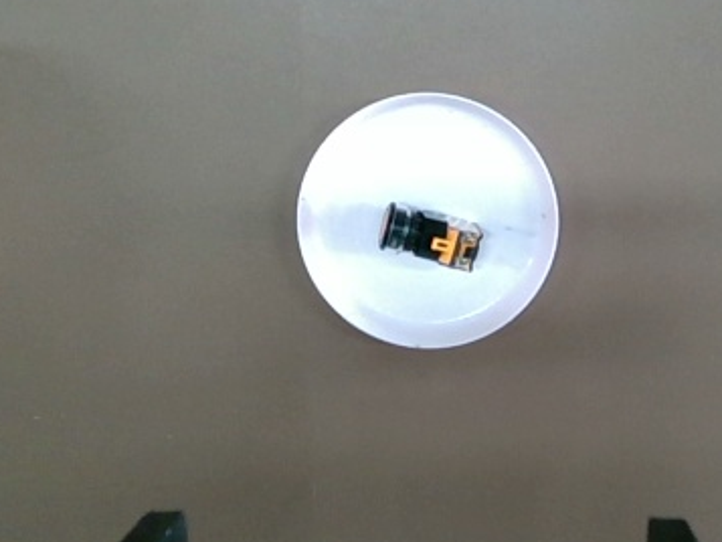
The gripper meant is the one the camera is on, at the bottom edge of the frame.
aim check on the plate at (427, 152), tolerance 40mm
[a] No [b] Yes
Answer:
a
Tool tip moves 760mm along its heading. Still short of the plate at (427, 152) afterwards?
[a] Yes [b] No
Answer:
b
